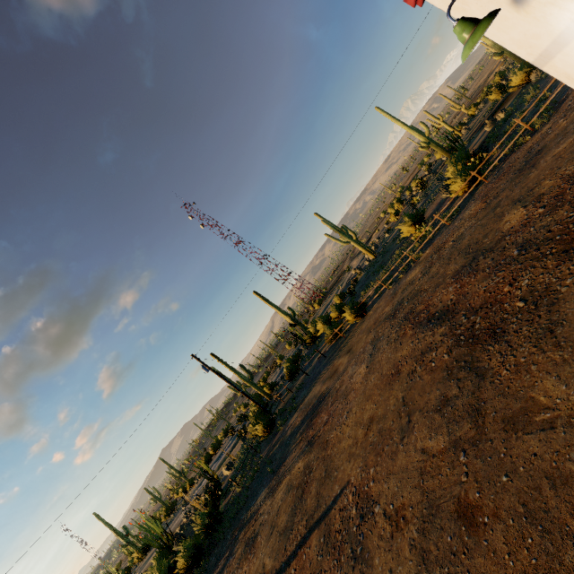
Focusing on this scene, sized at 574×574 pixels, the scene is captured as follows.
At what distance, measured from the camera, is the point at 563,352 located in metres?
4.54

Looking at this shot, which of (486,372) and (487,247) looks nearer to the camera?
(486,372)

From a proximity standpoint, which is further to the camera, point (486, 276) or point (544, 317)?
point (486, 276)

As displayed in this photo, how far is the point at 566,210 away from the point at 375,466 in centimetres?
763

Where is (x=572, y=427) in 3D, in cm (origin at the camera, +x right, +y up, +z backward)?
(374, -184, -376)

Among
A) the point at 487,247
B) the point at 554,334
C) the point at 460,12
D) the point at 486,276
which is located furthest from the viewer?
the point at 487,247

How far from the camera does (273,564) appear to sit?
8.57 m

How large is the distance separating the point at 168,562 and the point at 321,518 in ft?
57.4

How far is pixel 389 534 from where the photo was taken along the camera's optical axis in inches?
211

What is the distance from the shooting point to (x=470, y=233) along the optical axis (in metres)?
11.5

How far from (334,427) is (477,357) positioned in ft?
22.1

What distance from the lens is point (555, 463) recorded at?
3.68m

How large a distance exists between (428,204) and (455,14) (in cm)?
2828

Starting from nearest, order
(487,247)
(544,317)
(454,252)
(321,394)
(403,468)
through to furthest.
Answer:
1. (544,317)
2. (403,468)
3. (487,247)
4. (454,252)
5. (321,394)

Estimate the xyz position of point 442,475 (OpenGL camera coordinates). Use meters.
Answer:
(2.77, -3.37, -5.12)

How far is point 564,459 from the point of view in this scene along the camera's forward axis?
3615 mm

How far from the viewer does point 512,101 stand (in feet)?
81.1

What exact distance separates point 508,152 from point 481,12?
14.5 metres

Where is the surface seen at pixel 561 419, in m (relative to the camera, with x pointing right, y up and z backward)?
(3.78, -1.82, -3.95)

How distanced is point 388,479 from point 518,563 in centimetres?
317

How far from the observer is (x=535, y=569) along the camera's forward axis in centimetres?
320

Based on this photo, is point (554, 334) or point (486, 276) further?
point (486, 276)

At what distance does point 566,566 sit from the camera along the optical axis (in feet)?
9.81
